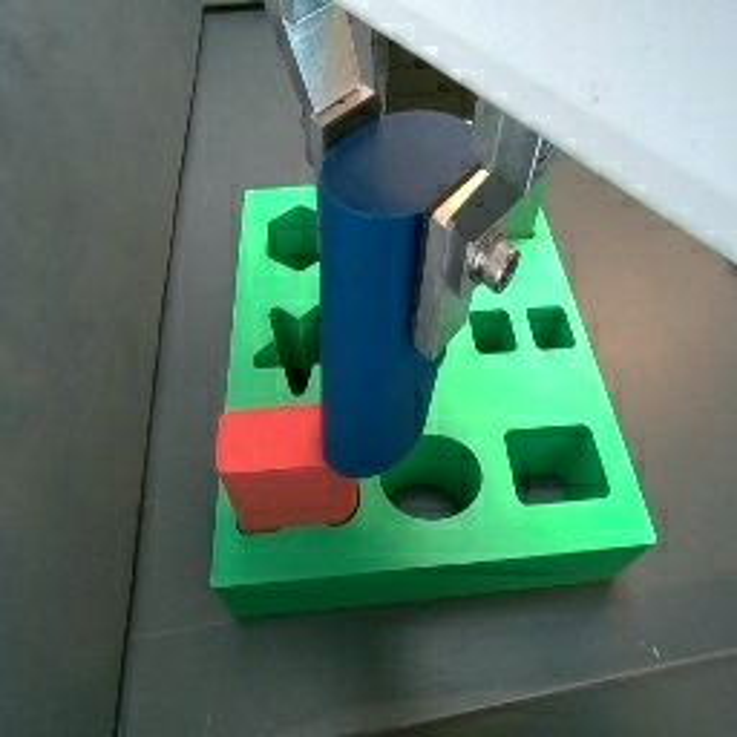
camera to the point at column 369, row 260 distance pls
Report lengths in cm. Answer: 11.6 cm
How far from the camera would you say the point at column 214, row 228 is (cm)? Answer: 40.6 cm
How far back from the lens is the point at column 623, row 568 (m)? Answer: 0.257 m
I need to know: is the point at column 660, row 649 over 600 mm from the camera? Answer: no
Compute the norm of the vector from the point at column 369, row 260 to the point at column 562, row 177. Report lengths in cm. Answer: 40.2 cm
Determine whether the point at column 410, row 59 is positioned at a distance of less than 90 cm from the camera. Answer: yes
